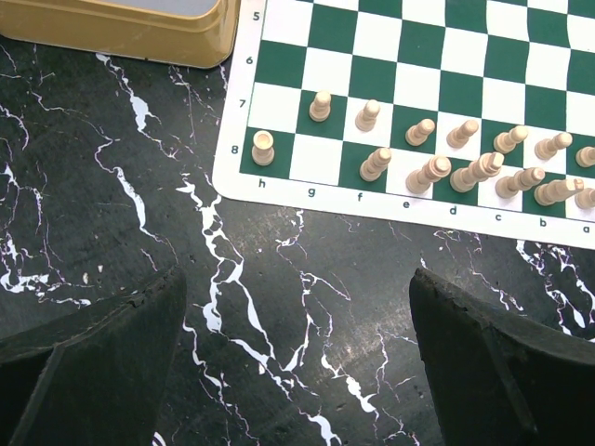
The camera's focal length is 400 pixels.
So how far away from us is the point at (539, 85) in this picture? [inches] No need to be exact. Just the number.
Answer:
13
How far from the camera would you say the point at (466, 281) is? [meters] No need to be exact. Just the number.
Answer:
0.30
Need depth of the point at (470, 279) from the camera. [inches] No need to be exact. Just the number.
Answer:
12
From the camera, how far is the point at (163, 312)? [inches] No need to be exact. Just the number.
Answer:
5
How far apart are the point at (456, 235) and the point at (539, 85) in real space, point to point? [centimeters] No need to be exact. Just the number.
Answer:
15
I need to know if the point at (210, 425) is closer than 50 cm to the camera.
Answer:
Yep
